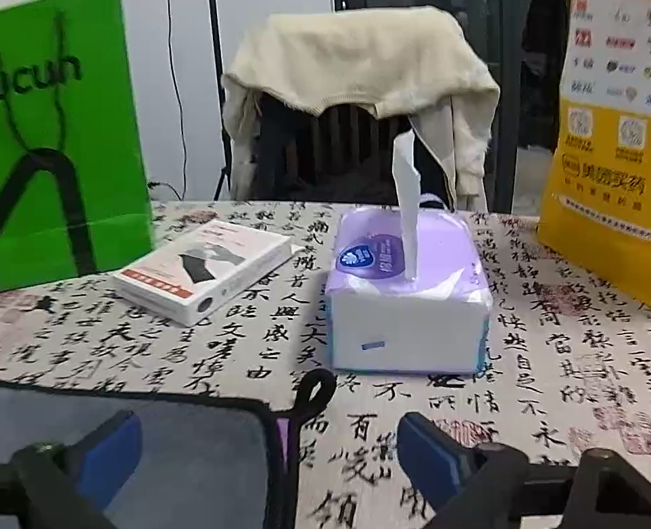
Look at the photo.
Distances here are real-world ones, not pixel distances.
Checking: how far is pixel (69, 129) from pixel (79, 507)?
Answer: 0.405 m
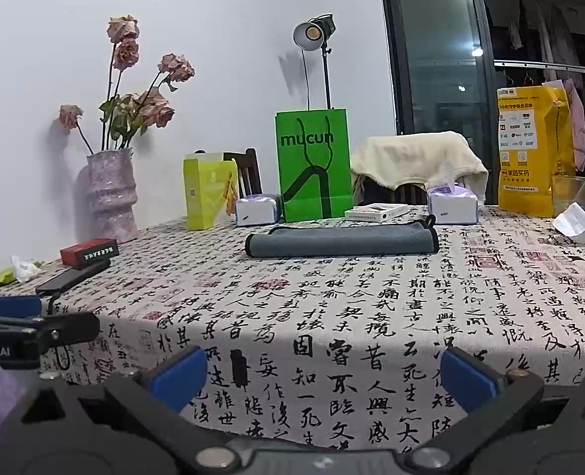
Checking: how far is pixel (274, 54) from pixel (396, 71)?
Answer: 0.793 m
